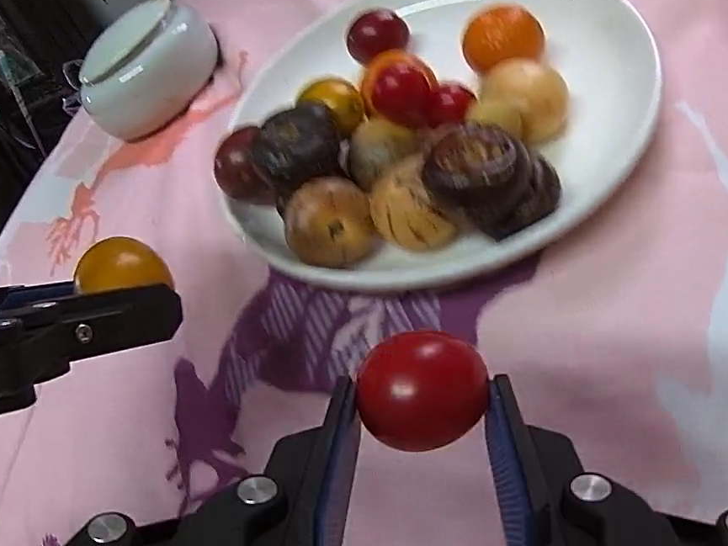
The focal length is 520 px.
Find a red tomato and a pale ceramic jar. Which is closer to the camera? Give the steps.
Red tomato: pixel (425, 381), depth: about 10.9 cm
Pale ceramic jar: pixel (154, 59), depth: about 36.2 cm
Comparison: 10.9 < 36.2
Closer to the camera: red tomato
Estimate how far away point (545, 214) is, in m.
0.205
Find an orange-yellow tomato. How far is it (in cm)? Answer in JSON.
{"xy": [112, 263], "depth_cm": 14.6}
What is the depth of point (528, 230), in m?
0.205
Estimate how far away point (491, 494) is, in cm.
18.2
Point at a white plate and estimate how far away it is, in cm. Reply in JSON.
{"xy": [603, 47], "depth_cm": 26.5}
